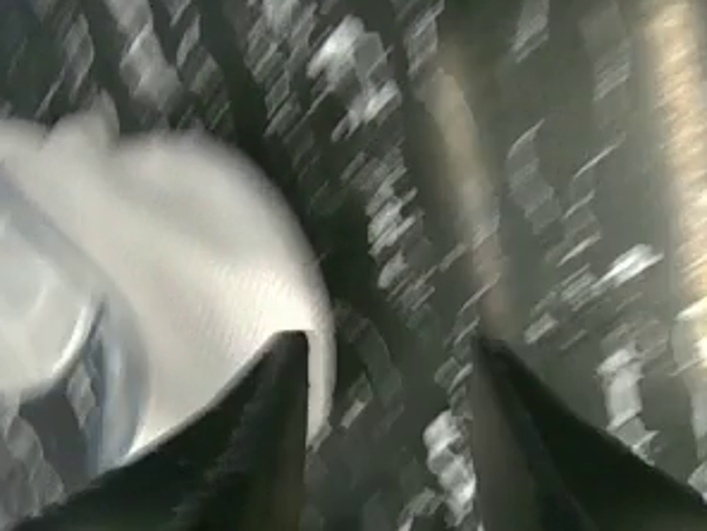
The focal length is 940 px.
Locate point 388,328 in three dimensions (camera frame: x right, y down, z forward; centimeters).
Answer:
(1.7, 3.0, 45.4)

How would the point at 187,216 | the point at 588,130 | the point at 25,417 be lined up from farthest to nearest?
the point at 25,417
the point at 187,216
the point at 588,130

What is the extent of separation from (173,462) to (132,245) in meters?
0.336

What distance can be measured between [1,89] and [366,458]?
0.315 metres

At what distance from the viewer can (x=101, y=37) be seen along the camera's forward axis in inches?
19.59

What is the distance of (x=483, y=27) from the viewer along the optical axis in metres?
0.353

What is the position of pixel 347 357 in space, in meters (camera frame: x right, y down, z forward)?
(-0.003, 0.047, 0.482)

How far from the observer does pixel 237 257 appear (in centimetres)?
42.4

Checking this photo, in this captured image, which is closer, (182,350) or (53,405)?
(182,350)

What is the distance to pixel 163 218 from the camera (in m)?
0.428

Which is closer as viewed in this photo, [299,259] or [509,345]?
[509,345]

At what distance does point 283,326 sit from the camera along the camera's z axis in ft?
1.398

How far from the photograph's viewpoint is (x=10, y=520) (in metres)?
0.857

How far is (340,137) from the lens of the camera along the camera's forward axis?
1.388 ft

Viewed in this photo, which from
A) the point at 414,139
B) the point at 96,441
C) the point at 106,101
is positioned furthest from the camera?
the point at 96,441

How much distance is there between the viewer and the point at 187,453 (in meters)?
0.098

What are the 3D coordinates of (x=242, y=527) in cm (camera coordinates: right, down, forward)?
(-1.0, 2.3, 8.3)

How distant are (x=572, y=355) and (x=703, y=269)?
0.244ft

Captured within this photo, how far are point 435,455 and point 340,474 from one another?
0.078 m

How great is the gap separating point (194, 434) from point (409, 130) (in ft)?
1.005

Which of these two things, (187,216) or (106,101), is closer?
(187,216)

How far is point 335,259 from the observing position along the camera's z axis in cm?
45.7

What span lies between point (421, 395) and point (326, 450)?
0.300ft
